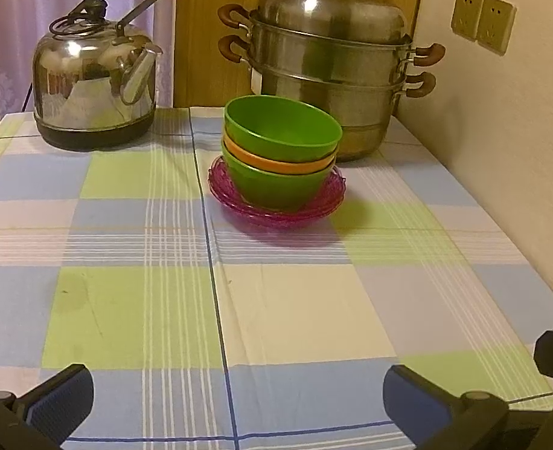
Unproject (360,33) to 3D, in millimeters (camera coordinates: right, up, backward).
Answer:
(132, 292, -641)

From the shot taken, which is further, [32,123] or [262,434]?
[32,123]

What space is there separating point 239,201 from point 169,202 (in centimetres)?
11.4

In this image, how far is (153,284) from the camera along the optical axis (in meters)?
0.482

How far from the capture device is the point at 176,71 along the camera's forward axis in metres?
0.866

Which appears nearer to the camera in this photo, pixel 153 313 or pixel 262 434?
pixel 262 434

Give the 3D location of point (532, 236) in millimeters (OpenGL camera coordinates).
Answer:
(391, -11, -611)

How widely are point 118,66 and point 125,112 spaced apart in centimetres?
8.2

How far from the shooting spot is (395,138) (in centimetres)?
90.2

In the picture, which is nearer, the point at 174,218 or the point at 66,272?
the point at 66,272

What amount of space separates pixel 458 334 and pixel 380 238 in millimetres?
181

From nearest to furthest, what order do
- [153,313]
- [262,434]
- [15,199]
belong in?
[262,434] → [153,313] → [15,199]

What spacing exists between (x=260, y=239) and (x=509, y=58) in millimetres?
502

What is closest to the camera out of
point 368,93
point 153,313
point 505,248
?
point 153,313

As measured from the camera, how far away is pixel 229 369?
15.79 inches

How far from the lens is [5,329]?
1.279 feet

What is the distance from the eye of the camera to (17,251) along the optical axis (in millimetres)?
487

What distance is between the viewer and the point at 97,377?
1.214 feet

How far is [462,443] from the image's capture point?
6.9 centimetres

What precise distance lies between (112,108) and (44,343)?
436 mm

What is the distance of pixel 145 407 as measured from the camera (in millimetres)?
354

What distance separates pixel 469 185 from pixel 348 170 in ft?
0.754

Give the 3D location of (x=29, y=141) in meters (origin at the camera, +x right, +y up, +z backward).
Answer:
(-0.442, 0.159, -0.722)
